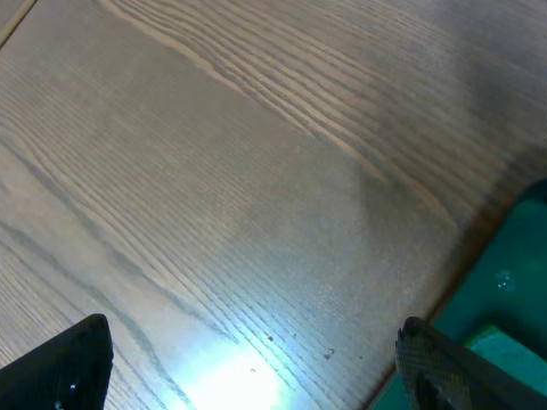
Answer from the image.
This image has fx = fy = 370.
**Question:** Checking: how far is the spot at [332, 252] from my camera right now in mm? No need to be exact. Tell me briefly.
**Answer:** Roughly 310 mm.

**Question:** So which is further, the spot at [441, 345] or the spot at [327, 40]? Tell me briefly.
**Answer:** The spot at [327, 40] is farther.

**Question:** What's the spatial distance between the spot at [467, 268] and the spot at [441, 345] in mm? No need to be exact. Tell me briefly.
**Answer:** It's about 242 mm.

